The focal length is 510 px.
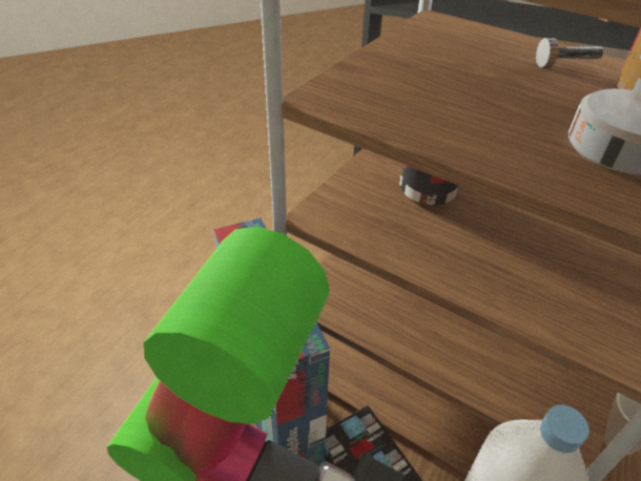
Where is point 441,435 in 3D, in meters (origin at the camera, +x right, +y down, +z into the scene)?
(0.160, 0.259, 0.671)

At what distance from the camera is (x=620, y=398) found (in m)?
0.663

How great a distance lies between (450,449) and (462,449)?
0.050 feet

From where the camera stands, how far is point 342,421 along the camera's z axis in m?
0.633

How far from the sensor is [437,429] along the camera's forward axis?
67.6cm

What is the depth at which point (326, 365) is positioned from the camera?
45.4 centimetres

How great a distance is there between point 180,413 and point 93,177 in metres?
2.044

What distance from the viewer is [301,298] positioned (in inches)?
10.40

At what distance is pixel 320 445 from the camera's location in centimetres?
55.7

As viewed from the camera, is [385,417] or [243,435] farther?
[385,417]

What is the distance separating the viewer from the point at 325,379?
47.0 cm

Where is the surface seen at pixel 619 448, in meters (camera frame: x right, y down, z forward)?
(0.268, 0.186, 0.447)

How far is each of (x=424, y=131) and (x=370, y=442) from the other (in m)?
0.385

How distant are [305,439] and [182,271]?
51.80 inches

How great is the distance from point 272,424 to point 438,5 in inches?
48.24

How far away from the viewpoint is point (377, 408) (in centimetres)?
69.8

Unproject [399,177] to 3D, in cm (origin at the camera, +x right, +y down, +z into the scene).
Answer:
(9.6, -7.6, 61.7)

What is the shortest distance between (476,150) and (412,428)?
1.382ft

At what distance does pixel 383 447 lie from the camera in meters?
0.610
